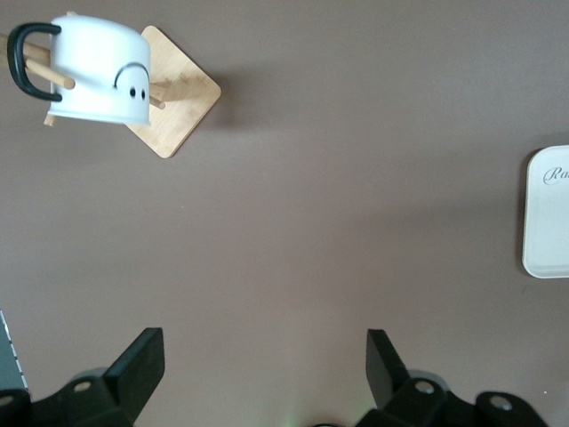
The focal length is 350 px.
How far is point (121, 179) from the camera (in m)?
0.633
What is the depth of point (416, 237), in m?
0.599
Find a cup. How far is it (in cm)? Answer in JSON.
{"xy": [98, 76], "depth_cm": 30.7}
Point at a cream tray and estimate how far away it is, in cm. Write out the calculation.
Position in the image: (546, 214)
Edges: (545, 148), (545, 278)
Size in pixels = 278 - 148 = 130 px
Actual size ≈ 22.0 cm
Distance from the camera = focal length × actual size / size in pixels = 350 × 22.0 / 130 = 59.2 cm
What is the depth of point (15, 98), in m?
0.620
